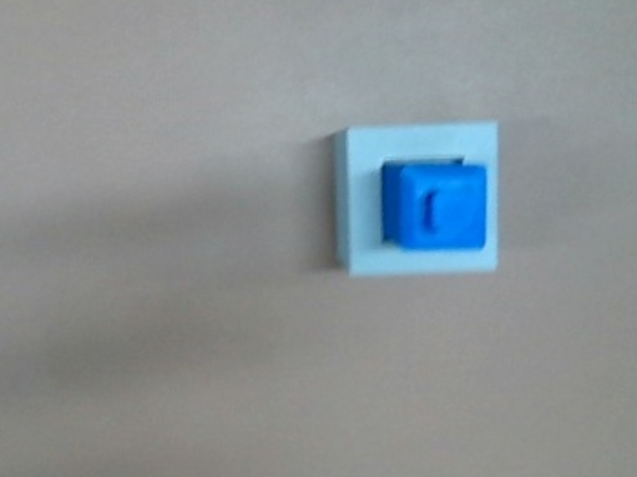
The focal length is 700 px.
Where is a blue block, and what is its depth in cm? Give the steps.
Position in the image: (430, 197)
Endpoints: (434, 162), (434, 250)
Apparent size = 250 - 162 = 88 px
Actual size ≈ 4.9 cm
Depth = focal length × actual size / apparent size = 700 × 4.9 / 88 = 39.0 cm
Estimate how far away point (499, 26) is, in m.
0.49
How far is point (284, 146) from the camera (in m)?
0.50
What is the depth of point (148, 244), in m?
0.52
